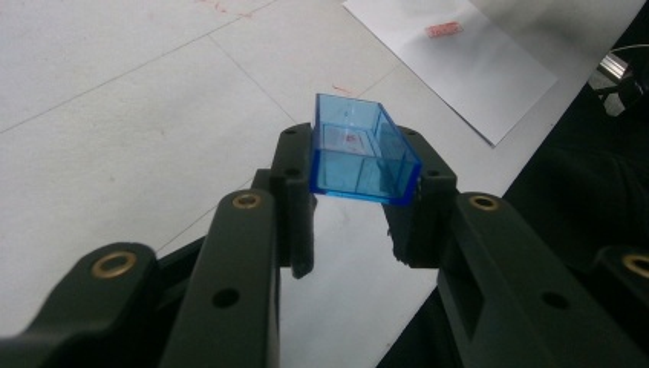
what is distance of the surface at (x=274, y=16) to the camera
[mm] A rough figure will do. 225 mm
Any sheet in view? Yes
